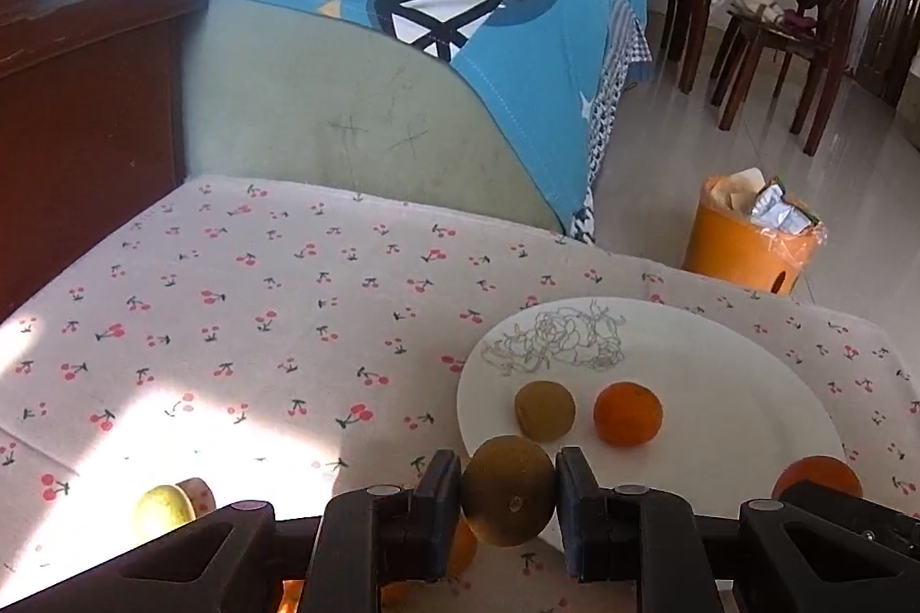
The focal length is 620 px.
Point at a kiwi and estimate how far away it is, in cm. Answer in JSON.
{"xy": [510, 484], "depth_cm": 13.5}
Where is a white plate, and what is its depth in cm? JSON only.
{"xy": [740, 416], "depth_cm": 32.7}
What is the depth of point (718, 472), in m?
0.29
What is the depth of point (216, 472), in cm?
24.5
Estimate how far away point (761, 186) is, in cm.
92.0
